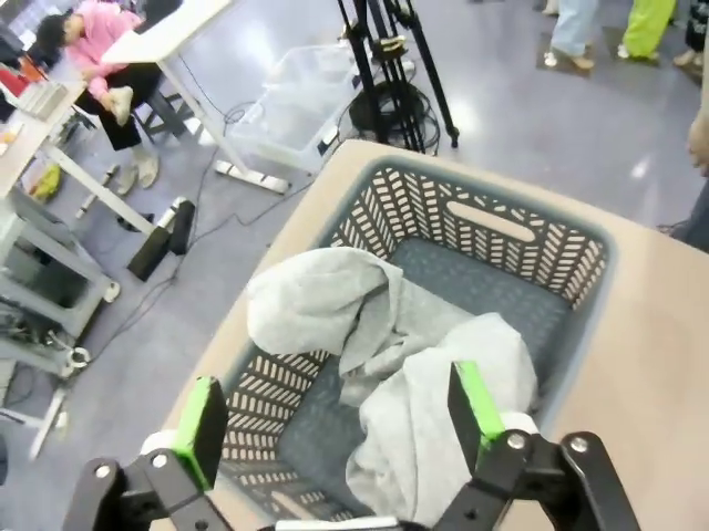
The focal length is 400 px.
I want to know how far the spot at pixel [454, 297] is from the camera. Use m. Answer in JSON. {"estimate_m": 0.40}
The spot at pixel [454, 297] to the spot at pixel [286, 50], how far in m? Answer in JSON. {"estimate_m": 2.55}
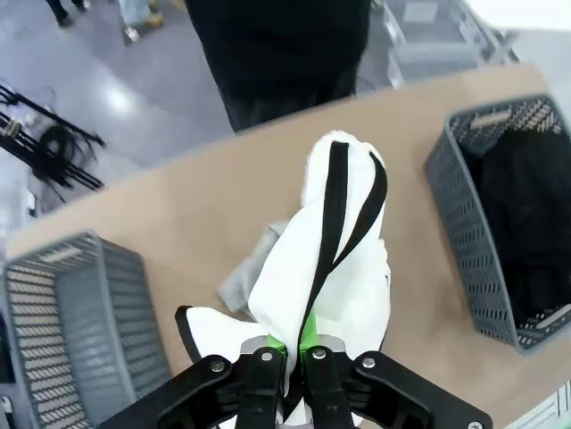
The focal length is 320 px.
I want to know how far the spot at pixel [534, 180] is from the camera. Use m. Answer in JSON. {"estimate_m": 0.30}
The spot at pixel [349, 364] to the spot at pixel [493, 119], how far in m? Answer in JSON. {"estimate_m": 0.44}
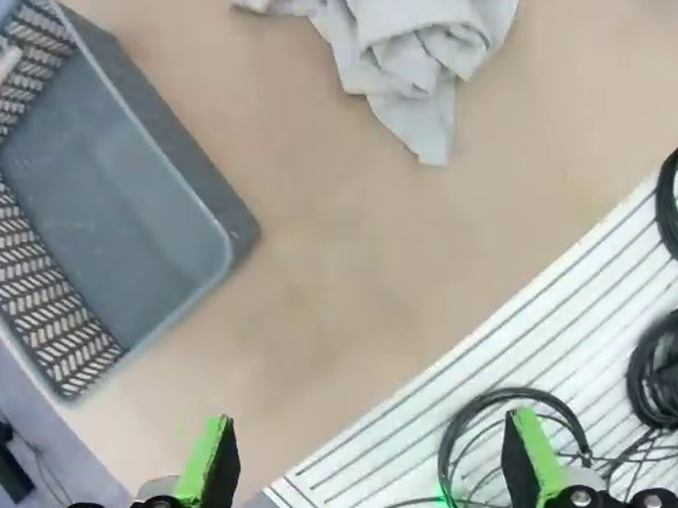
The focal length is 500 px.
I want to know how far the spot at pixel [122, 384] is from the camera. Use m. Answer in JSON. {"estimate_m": 0.49}
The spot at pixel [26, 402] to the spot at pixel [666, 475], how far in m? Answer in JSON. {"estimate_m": 1.94}
